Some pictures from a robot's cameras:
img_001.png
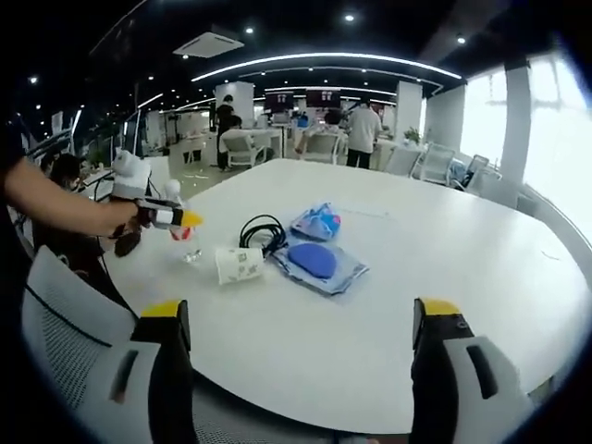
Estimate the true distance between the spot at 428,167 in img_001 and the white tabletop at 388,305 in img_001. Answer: Around 7.8 feet.
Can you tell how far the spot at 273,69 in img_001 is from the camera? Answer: Around 14.5 feet.
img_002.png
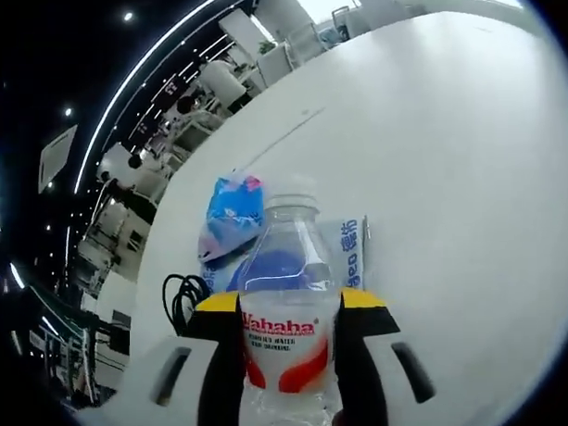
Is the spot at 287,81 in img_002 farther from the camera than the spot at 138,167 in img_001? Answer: Yes.
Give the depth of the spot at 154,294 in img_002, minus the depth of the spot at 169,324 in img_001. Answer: 1.0 feet.
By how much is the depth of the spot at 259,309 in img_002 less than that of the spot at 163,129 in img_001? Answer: 14.8 feet.
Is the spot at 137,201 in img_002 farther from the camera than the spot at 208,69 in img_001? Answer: No.
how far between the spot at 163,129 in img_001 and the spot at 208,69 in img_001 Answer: Around 7.9 feet.
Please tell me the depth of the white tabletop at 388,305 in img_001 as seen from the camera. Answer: Around 1.0 feet.
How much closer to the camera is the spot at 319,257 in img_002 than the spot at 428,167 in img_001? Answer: 6.3 feet.
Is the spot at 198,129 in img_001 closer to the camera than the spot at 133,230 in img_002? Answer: No.
